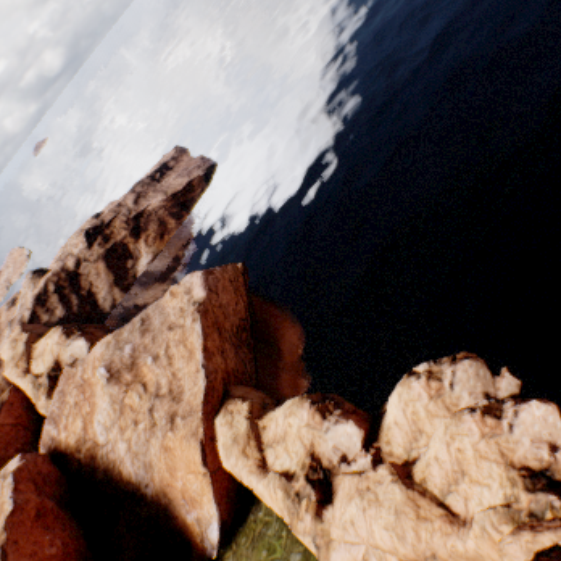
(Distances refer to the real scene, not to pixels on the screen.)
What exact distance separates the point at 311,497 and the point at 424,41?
46645 millimetres

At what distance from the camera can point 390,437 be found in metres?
33.4

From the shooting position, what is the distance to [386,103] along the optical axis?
2096 inches

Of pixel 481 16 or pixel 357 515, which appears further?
pixel 481 16

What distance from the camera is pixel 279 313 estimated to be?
163 ft

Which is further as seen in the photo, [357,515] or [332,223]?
[332,223]

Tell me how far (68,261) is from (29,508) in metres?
42.2

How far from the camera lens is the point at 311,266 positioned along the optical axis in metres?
49.4

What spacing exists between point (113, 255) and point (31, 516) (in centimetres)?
4168

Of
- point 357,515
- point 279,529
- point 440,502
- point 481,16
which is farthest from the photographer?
point 481,16

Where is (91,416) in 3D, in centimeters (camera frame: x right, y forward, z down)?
(-1887, 5511, 1307)

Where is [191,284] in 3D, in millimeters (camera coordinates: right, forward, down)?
(-8149, 48262, -2)

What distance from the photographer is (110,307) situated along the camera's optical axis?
81.4 meters

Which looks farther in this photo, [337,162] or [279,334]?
[337,162]

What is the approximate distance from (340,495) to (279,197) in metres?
36.5

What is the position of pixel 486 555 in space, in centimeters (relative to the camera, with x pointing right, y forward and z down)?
(919, 2462, 1194)

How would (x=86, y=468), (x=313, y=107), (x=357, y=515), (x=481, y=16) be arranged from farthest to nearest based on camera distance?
(x=313, y=107) > (x=86, y=468) > (x=481, y=16) > (x=357, y=515)

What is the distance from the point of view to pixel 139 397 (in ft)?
162

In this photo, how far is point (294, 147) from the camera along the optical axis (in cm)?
6406

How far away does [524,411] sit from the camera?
26.3 m

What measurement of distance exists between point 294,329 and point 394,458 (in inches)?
655

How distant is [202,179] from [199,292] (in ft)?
116

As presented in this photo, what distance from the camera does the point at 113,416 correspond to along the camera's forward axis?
172 ft
